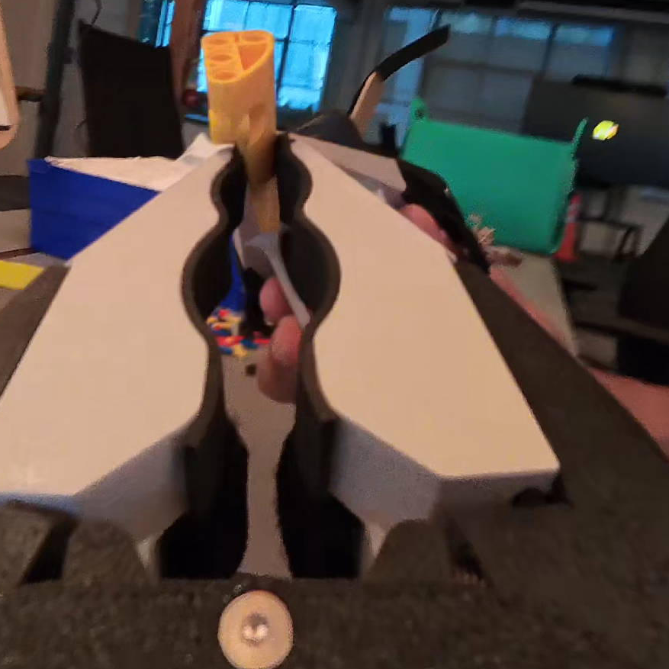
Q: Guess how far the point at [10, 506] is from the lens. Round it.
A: 6 centimetres
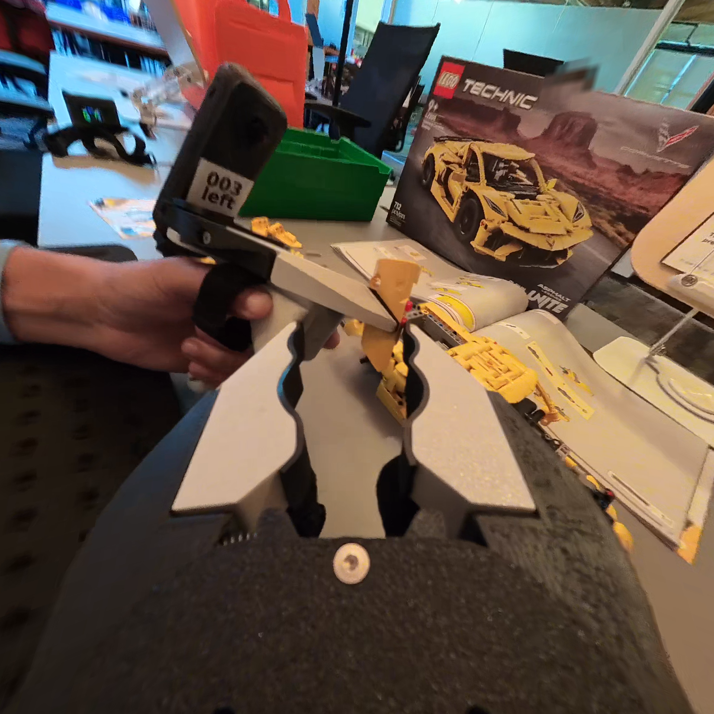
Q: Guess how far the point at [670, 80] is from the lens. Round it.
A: 290 centimetres
